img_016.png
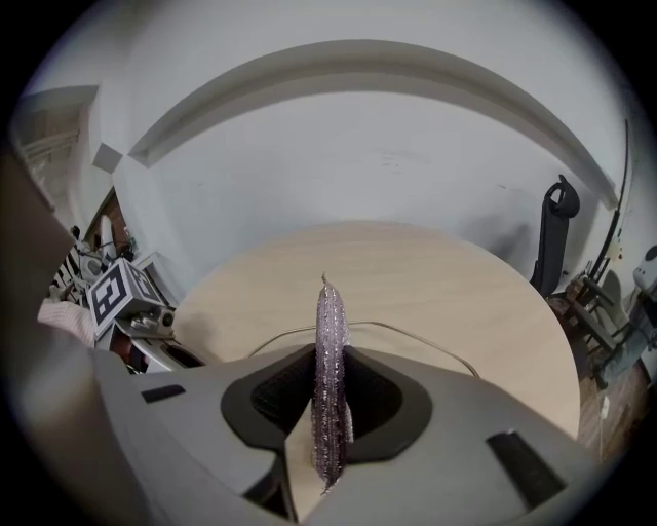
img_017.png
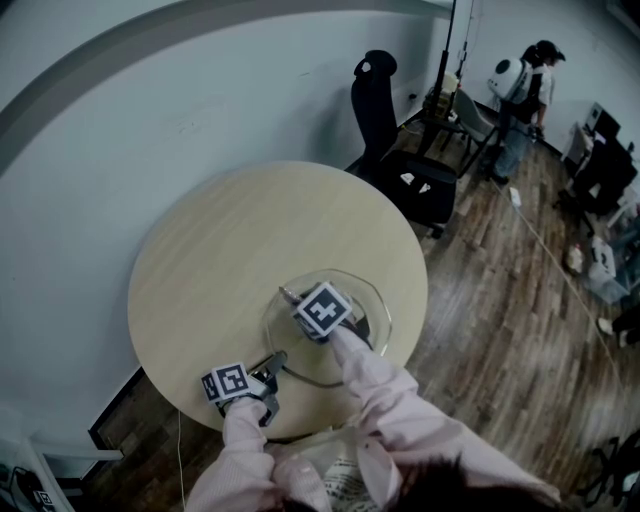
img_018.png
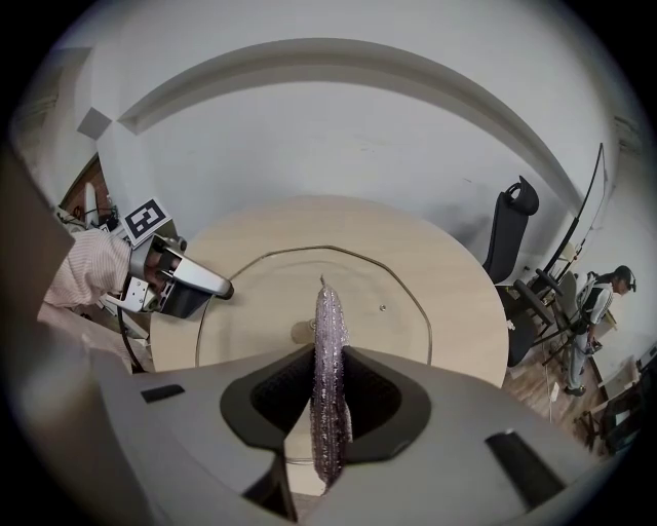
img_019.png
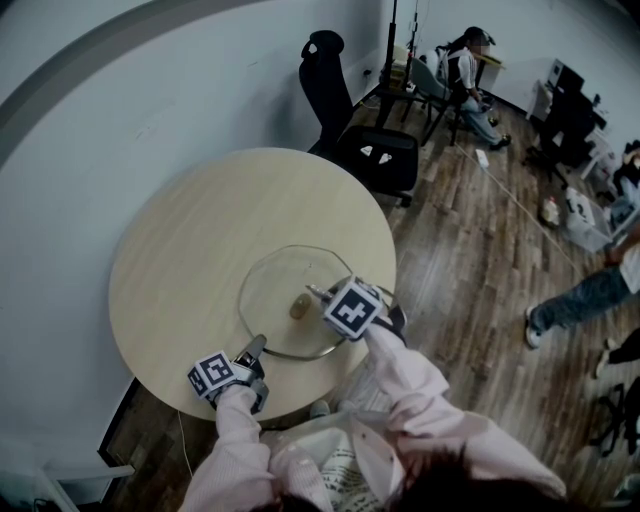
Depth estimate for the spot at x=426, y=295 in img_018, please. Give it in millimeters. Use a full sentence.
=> The camera is separated from the spot at x=426, y=295 in img_018 by 304 mm.
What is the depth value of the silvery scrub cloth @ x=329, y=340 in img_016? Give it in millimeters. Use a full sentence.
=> Relative to the camera, the silvery scrub cloth @ x=329, y=340 in img_016 sits at a depth of 99 mm.
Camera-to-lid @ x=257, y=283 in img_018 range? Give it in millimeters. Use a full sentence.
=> The distance between the lens and the lid @ x=257, y=283 in img_018 is 306 mm.
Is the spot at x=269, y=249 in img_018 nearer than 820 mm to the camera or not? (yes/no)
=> yes
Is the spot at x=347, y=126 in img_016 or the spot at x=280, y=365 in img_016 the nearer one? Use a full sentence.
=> Comparing the spot at x=347, y=126 in img_016 and the spot at x=280, y=365 in img_016, the smaller distance from the camera belongs to the spot at x=280, y=365 in img_016.
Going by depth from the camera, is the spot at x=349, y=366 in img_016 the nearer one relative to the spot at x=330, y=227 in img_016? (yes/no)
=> yes
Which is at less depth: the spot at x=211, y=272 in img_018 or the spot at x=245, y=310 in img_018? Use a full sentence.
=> Depth-wise, of the spot at x=211, y=272 in img_018 and the spot at x=245, y=310 in img_018, the nearer is the spot at x=211, y=272 in img_018.
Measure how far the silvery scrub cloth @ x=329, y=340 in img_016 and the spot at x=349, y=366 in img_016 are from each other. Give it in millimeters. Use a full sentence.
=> The estimated distance from the spot at x=349, y=366 in img_016 to the silvery scrub cloth @ x=329, y=340 in img_016 is 22 mm.
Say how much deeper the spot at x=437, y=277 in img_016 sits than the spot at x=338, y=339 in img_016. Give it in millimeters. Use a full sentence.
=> The spot at x=437, y=277 in img_016 is farther from the camera than the spot at x=338, y=339 in img_016 by 240 mm.
